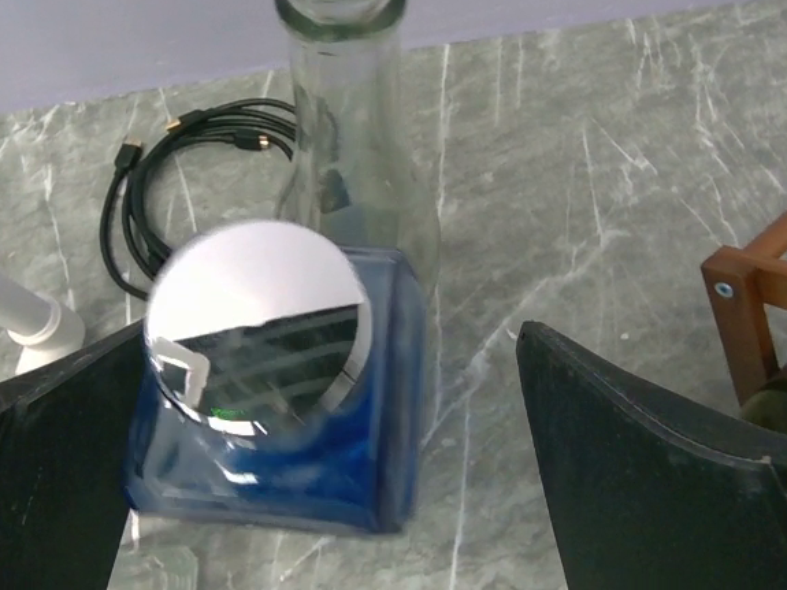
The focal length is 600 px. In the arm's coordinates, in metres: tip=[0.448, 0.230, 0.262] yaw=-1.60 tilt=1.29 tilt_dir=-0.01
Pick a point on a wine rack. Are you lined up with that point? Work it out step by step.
Wine rack: pixel (737, 318)
Where the gripper would land if lowered straight down: (341, 333)
Error right in the picture ≈ 0.162 m
Error up in the picture ≈ 0.038 m
Picture right, in the arm's axes = (cos(yaw), sin(yaw)) = (cos(-1.60), sin(-1.60)) = (-0.029, -1.000)
Picture up, in the arm's axes = (-sin(yaw), cos(yaw)) = (1.000, -0.029)
Move = error right · picture right + error up · picture up = 0.162 · (-0.029, -1.000) + 0.038 · (1.000, -0.029) = (0.033, -0.163) m
Target = tip + move = (0.448, 0.230) + (0.033, -0.163) = (0.481, 0.067) m
Length of the move = √(0.033² + (-0.163)²) = 0.166 m
Lined up (within 0.02 m)? 0.166 ≥ 0.02, so no
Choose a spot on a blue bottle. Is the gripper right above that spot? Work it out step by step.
Blue bottle: pixel (320, 441)
Where the gripper would land if lowered straight down: (341, 333)
Error right in the picture ≈ 0.000 m
Error up in the picture ≈ -0.030 m
Picture right, in the arm's axes = (cos(yaw), sin(yaw)) = (cos(-1.60), sin(-1.60)) = (-0.029, -1.000)
Picture up, in the arm's axes = (-sin(yaw), cos(yaw)) = (1.000, -0.029)
Move = error right · picture right + error up · picture up = 0.000 · (-0.029, -1.000) + (-0.030) · (1.000, -0.029) = (-0.030, 0.001) m
Target = tip + move = (0.448, 0.230) + (-0.030, 0.001) = (0.418, 0.231) m
Length of the move = √((-0.030)² + 0.001²) = 0.030 m
Lined up (within 0.02 m)? 0.030 ≥ 0.02, so no
